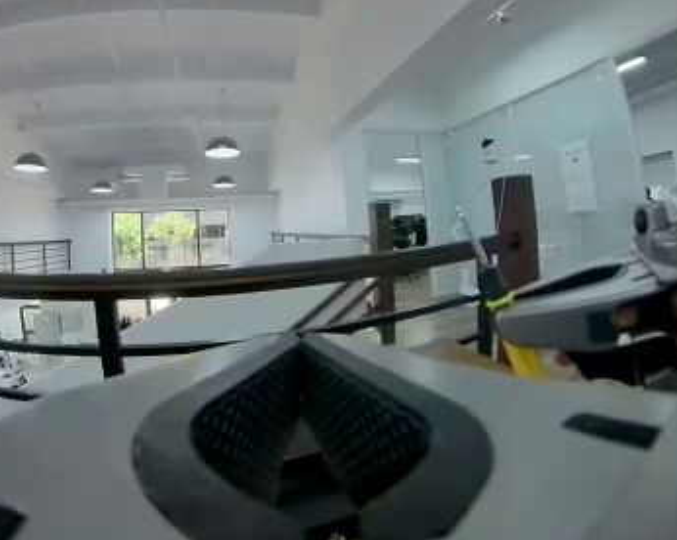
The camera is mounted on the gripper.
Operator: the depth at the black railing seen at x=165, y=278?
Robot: The camera is separated from the black railing seen at x=165, y=278 by 83 cm.
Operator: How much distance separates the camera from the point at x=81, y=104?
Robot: The point at x=81, y=104 appears at a camera distance of 371 cm.
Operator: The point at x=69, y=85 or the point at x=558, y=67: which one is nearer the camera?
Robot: Of the point at x=69, y=85 and the point at x=558, y=67, the one in front from the camera's view is the point at x=558, y=67.
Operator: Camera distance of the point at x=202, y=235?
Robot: From the viewpoint of this photo, the point at x=202, y=235 is 624 cm away.
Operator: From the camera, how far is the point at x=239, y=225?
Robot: The distance between the lens and the point at x=239, y=225 is 654 cm.
